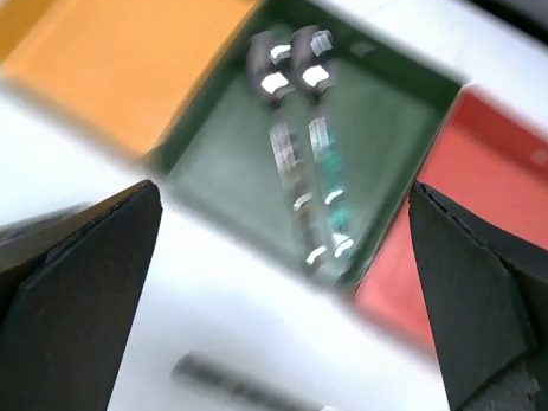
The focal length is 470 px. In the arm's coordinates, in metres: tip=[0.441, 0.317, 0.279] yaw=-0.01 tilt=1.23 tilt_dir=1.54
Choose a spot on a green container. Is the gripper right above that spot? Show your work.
Green container: at (208, 159)
Where the gripper would land: (277, 263)
Gap right in the picture ≈ -0.063 m
Gap up in the picture ≈ 0.088 m
Picture right, in the arm's axes = (cos(yaw), sin(yaw)) = (cos(-0.01), sin(-0.01)) = (1.000, -0.010)
Picture up, in the arm's axes = (-sin(yaw), cos(yaw)) = (0.010, 1.000)
Move = gap right × picture right + gap up × picture up = -0.063 × (1.000, -0.010) + 0.088 × (0.010, 1.000) = (-0.062, 0.089) m
New position = tip + move = (0.441, 0.317) + (-0.062, 0.089) = (0.379, 0.406) m
Distance to move = √((-0.062)² + 0.089²) = 0.108 m
Lined up (within 0.02 m)? 0.108 ≥ 0.02, so no
